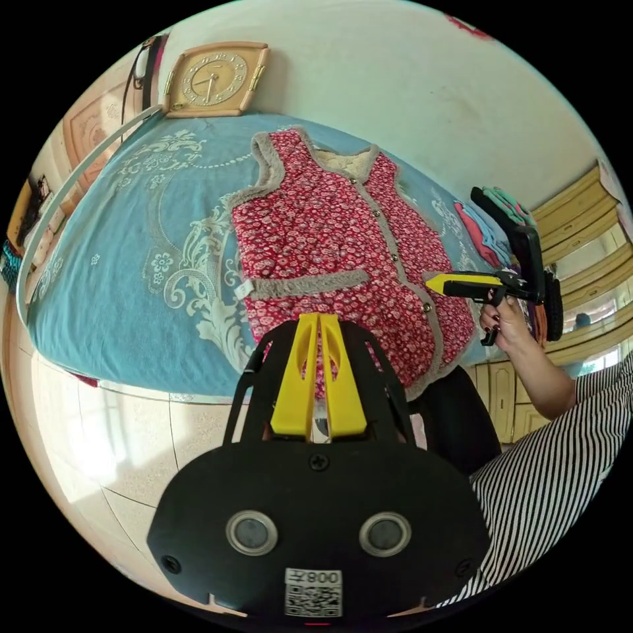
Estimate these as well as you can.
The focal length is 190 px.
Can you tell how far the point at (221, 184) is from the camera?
Approx. 13.6 in.
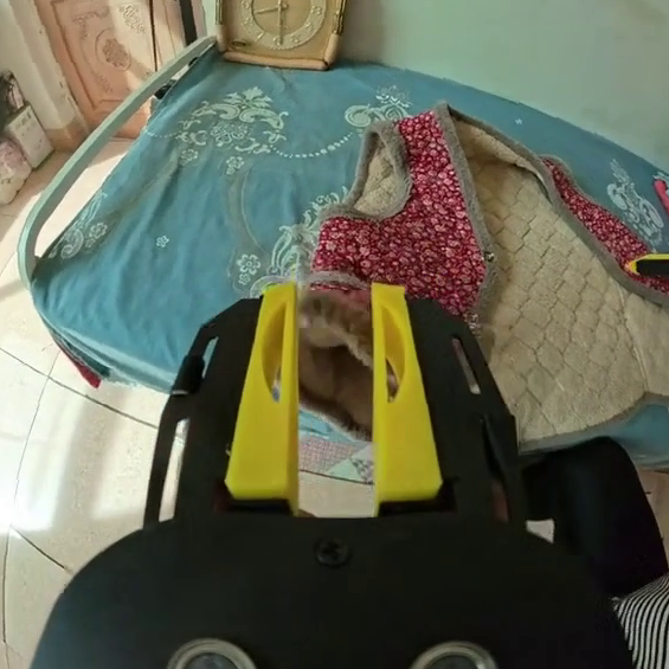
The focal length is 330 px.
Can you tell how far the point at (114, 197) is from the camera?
Approx. 25.0 in.
